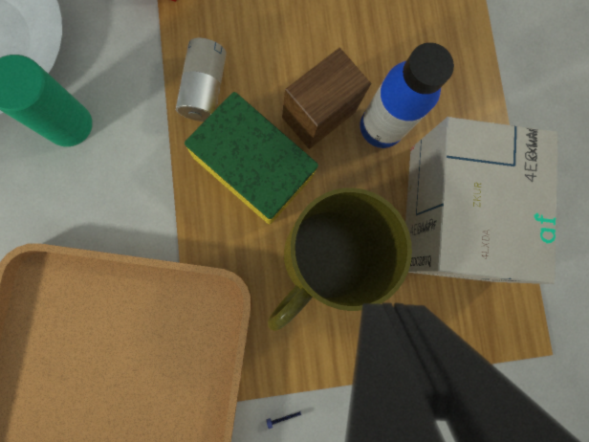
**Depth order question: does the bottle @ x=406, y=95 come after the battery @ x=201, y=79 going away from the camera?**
No.

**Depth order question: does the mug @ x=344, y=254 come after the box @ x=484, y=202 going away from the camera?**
Yes.

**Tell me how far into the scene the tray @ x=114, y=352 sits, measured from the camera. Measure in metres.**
Maybe 0.332 m.

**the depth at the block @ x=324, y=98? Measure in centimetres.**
About 31.3 cm.

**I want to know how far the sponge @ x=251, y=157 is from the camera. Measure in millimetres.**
Estimated at 324 mm.

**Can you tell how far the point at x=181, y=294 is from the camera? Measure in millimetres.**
I'd estimate 342 mm.

